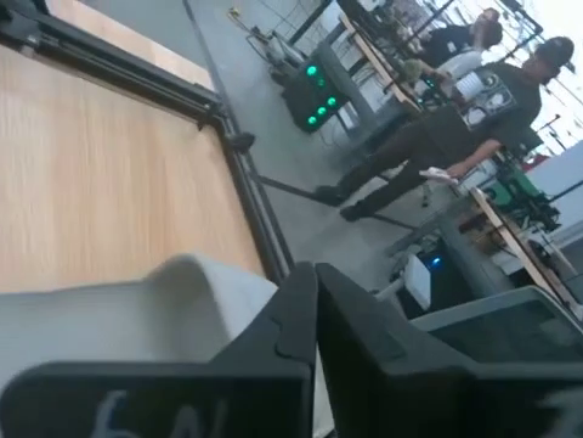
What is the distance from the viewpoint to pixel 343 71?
3564mm

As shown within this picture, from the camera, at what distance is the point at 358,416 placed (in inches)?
2.68

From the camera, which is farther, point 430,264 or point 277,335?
point 430,264

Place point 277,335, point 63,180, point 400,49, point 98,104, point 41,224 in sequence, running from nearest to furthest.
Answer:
point 277,335 → point 41,224 → point 63,180 → point 98,104 → point 400,49

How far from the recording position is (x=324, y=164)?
11.503ft

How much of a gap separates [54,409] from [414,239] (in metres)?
3.44

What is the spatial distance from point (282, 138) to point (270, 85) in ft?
2.45

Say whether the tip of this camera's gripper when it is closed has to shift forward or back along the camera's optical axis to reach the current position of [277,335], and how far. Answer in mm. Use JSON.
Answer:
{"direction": "back", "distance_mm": 44}

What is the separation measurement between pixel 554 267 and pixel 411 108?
5.416 ft

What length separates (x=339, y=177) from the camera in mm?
3527

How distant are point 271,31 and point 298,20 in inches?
12.84

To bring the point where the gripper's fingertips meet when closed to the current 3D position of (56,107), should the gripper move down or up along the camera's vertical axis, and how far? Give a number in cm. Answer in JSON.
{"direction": "up", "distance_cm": 9.5}

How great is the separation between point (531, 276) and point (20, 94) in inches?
119.36

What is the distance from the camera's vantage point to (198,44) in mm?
2986

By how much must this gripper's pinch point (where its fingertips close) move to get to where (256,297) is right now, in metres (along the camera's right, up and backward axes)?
(-0.023, -0.024, -0.101)

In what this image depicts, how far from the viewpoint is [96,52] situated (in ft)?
1.85

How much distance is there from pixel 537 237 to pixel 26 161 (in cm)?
335.7

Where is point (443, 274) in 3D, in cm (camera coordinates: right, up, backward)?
(106.1, -38.5, -281.5)

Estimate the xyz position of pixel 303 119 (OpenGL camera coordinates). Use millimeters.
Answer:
(101, 904, -3612)

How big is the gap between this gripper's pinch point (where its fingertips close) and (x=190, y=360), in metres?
0.10

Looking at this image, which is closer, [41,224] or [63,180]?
[41,224]

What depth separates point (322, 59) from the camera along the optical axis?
3542 millimetres

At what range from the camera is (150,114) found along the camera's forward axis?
0.34m

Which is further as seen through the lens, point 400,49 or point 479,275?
point 400,49

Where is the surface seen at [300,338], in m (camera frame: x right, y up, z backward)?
(0.001, -0.020, -0.065)

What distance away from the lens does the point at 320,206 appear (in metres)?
2.96

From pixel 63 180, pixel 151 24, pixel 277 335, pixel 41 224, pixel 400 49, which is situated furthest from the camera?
pixel 400 49
